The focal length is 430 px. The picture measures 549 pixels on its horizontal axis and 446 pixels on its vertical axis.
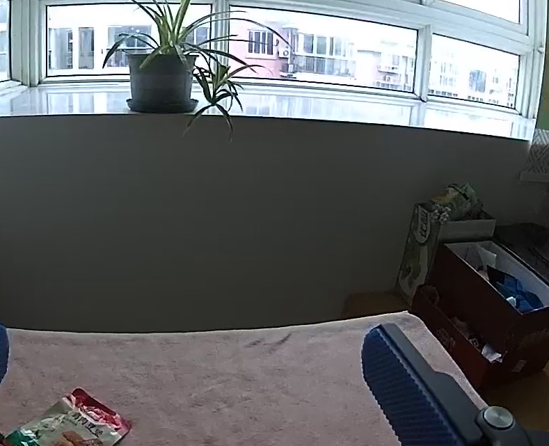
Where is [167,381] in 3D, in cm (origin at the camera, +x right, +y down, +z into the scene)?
(-10.4, 16.5, 41.0)

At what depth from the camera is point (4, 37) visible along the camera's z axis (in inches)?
46.54

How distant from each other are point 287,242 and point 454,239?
0.41 meters

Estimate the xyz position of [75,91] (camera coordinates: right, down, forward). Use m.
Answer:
(-0.611, -0.415, 1.190)

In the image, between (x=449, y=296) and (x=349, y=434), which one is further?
(x=449, y=296)

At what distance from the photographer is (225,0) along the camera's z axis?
1436mm

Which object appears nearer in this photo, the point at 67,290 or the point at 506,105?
the point at 67,290

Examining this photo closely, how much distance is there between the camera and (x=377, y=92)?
5.563ft

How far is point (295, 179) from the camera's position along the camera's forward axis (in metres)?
0.93

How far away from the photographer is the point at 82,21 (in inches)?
53.18

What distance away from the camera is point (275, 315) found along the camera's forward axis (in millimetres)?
1058

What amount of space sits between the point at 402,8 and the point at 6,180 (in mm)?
1630

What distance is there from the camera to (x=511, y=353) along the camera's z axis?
2.394ft

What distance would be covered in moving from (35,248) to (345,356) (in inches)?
27.91

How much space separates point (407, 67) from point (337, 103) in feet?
2.40

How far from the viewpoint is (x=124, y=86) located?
1.38 m

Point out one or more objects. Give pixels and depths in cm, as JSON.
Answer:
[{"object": "potted plant", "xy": [163, 75], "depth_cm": 78.6}, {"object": "pouch", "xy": [69, 440], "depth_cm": 30.2}, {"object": "dark red box", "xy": [500, 319], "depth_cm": 74.5}]

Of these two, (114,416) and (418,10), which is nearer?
(114,416)
